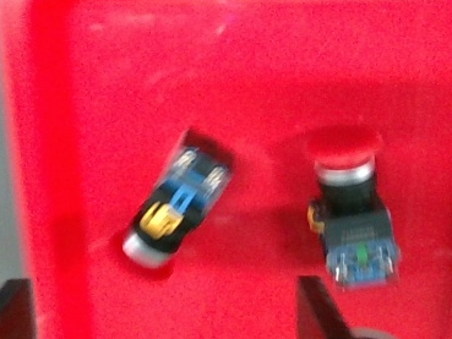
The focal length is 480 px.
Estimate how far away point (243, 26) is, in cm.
24.2
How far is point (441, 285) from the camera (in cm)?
27.0
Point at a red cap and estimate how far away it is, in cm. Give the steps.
Position in the image: (343, 147)
Endpoints: (308, 147), (380, 147)
Size in the image = 380 - 308 = 72 px
Real size ≈ 3.8 cm
Distance = focal length * real size / size in the image = 480 * 3.8 / 72 = 25.3 cm
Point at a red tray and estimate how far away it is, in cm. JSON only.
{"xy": [439, 40], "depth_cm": 23.5}
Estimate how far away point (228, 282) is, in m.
0.282
